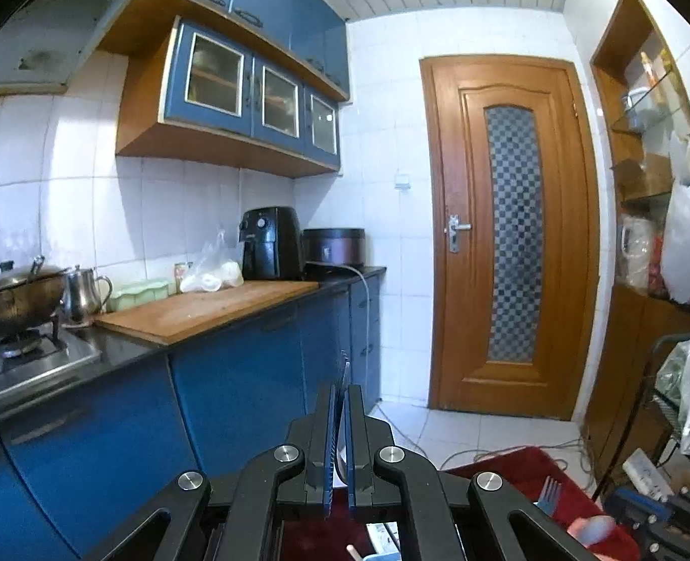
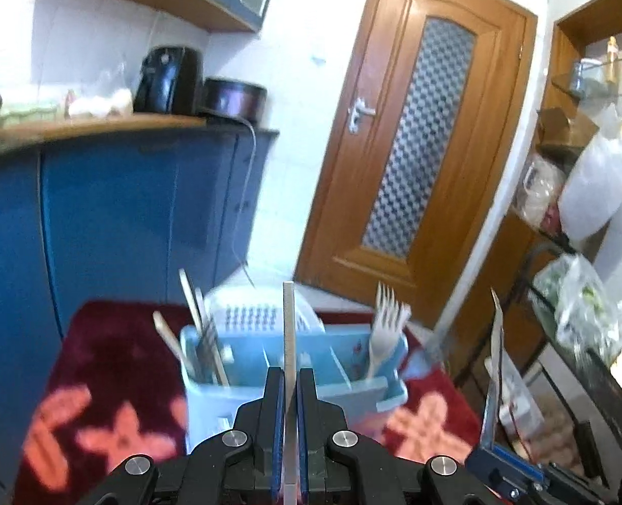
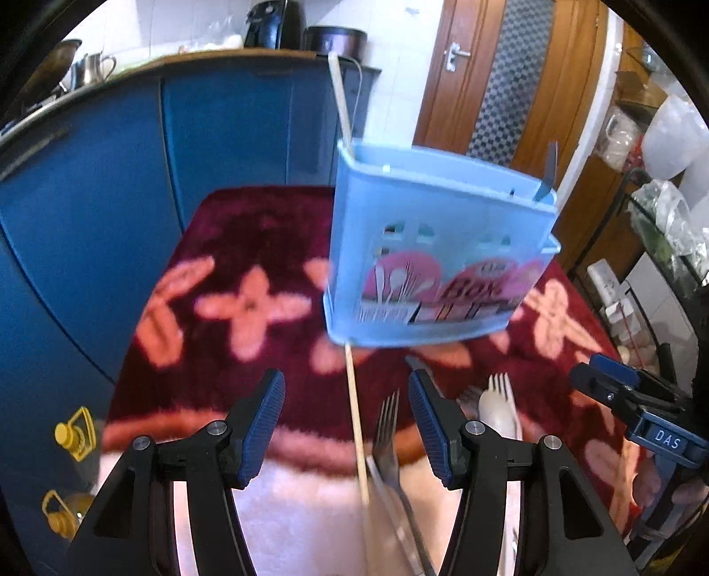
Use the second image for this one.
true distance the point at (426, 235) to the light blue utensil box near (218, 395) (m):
1.5
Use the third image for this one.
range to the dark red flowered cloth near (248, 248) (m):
0.3
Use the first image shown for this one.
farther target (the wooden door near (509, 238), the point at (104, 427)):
wooden door near (509, 238)
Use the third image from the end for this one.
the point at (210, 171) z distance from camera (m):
1.2
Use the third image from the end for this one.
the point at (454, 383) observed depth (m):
1.5
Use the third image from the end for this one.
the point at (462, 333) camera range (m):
1.5
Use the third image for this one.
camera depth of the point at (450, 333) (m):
0.2
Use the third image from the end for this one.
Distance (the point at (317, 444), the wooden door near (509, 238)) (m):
1.5
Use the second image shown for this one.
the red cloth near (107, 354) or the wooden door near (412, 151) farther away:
wooden door
